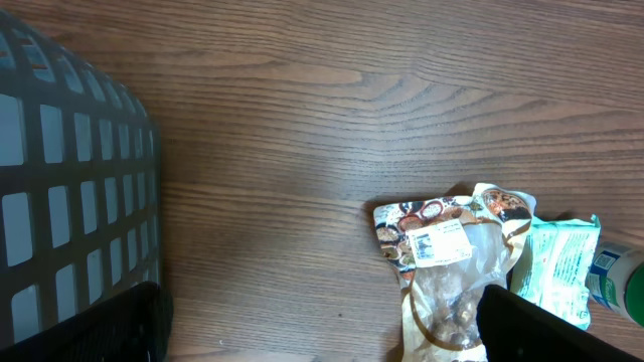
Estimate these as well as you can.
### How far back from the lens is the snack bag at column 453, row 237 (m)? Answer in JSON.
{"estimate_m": 0.288}

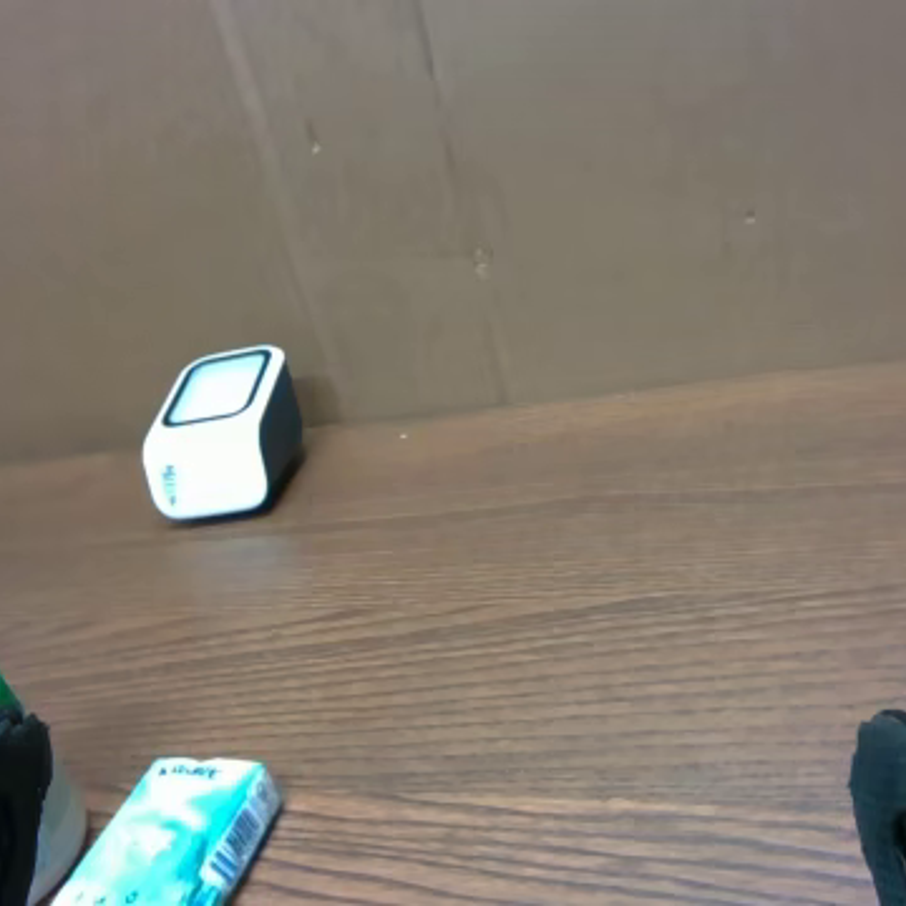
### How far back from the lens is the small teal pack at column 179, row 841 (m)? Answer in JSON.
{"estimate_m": 0.295}

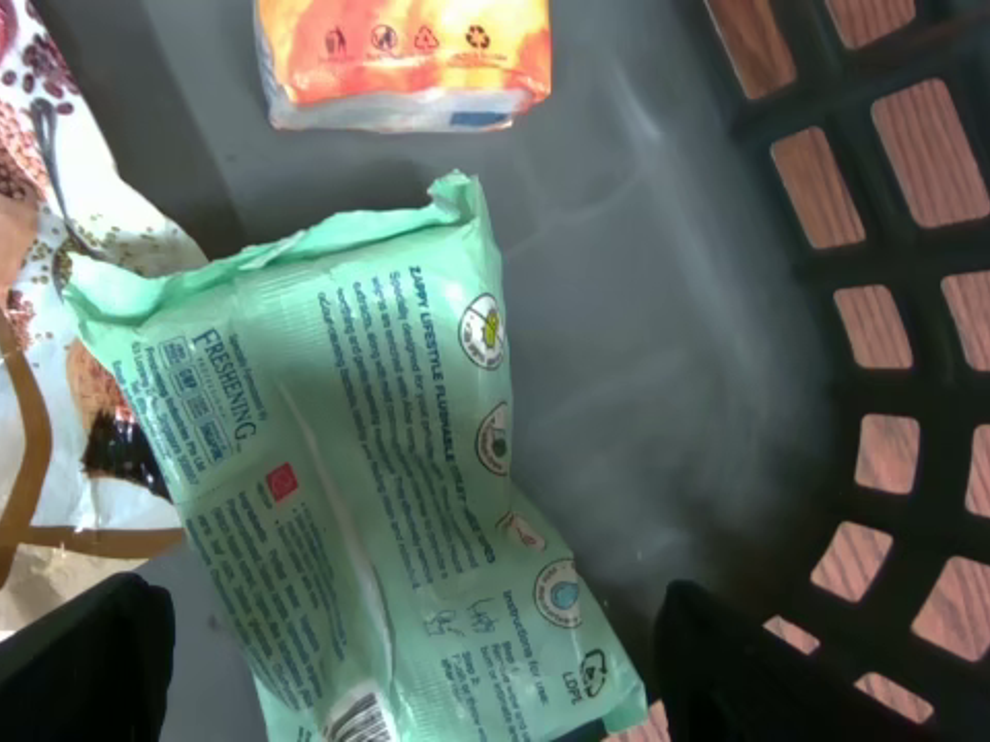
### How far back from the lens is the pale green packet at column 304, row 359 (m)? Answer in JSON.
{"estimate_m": 0.117}

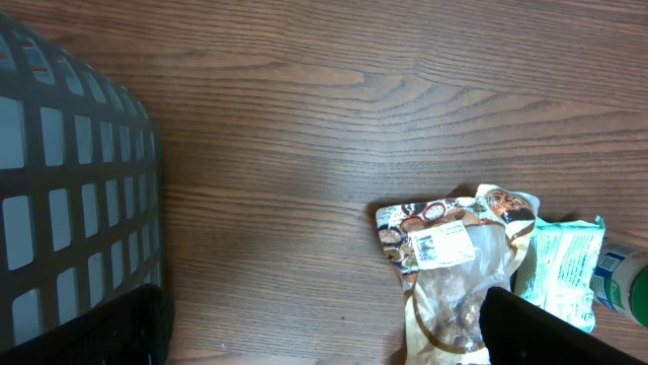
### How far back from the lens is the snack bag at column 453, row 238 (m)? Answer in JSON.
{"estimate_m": 0.288}

